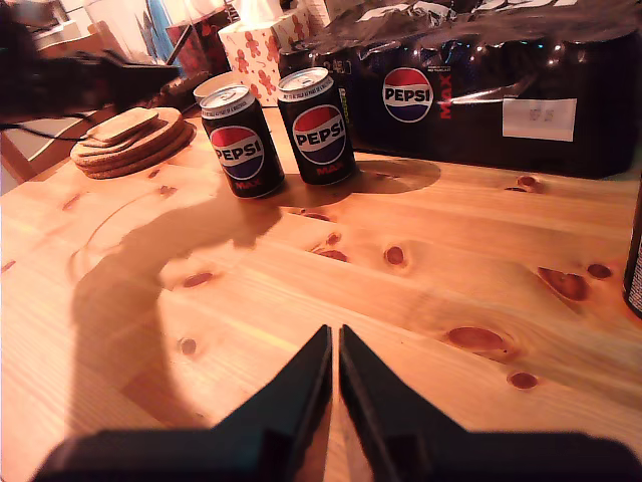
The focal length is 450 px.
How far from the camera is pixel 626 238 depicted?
0.341 meters

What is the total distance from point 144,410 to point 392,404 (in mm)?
293

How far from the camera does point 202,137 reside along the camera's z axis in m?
0.741

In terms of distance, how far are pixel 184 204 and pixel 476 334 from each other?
399mm

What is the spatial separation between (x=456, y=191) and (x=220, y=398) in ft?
0.934

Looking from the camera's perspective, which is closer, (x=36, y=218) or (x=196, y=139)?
(x=36, y=218)

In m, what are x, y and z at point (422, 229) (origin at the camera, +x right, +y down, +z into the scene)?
(0.086, -0.013, 0.411)

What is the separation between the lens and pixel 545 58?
37.4 cm

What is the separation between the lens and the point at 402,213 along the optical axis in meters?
0.436

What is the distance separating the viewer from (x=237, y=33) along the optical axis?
0.702m

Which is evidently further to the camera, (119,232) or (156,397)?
(119,232)

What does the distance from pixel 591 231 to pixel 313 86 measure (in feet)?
0.906

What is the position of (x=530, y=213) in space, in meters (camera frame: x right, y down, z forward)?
(0.173, -0.026, 0.390)

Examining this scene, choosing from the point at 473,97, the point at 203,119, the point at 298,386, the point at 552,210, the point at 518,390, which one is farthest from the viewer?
the point at 203,119

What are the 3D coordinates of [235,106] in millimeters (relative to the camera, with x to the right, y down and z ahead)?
(-94, -139, 463)

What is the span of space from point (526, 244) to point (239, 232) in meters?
0.281

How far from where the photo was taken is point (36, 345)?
1.368 ft

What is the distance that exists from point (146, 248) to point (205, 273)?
10.6 centimetres

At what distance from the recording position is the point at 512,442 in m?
0.056

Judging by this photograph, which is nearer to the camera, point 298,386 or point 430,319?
point 298,386

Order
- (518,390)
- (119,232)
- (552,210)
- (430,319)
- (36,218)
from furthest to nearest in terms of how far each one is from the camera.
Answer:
(36,218), (119,232), (552,210), (430,319), (518,390)

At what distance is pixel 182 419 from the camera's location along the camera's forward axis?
31.3cm

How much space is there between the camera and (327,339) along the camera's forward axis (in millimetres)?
122
